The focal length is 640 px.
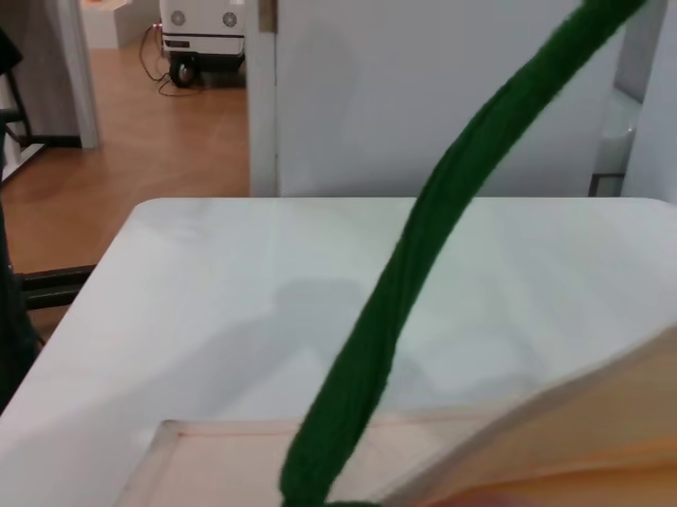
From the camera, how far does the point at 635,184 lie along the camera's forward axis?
72.3 centimetres

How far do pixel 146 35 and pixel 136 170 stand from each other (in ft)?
5.897

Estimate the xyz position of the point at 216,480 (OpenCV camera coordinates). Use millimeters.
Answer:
(-65, 113, 325)

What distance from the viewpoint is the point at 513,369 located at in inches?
16.37

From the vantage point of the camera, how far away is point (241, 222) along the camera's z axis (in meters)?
0.613

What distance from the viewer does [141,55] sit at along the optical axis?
12.879 ft

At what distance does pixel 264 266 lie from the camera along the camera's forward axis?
537 millimetres

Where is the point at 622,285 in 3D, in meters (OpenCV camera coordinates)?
(0.220, 0.024, 0.514)

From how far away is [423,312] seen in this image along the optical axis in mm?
474

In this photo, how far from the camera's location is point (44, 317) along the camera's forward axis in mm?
1578

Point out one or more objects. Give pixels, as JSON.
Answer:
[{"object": "green handle", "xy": [402, 284]}]

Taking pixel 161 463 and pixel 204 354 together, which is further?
pixel 204 354

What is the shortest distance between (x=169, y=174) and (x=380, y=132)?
6.347 ft

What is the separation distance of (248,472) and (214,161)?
2396mm

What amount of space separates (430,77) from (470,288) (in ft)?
0.857

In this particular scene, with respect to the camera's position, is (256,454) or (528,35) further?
(528,35)

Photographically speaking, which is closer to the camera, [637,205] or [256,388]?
[256,388]

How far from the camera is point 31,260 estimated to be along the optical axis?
1.869 meters
